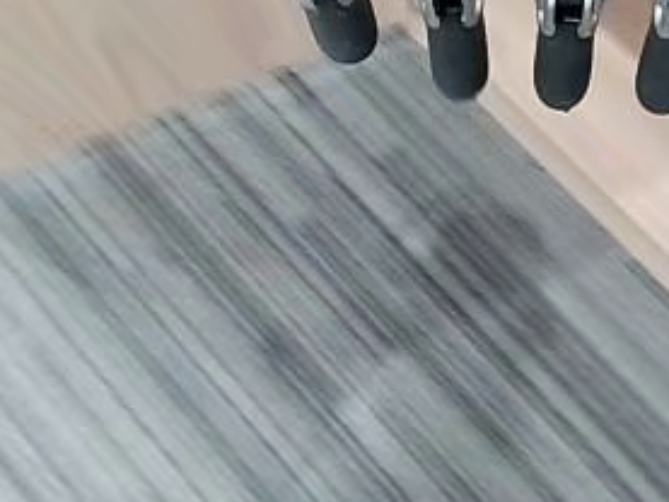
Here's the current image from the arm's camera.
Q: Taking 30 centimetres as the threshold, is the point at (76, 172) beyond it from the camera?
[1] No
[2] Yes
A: [2]
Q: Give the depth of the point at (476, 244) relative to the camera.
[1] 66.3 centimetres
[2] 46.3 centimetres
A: [1]
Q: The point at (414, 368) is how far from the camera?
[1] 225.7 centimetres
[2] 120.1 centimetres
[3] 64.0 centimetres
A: [3]
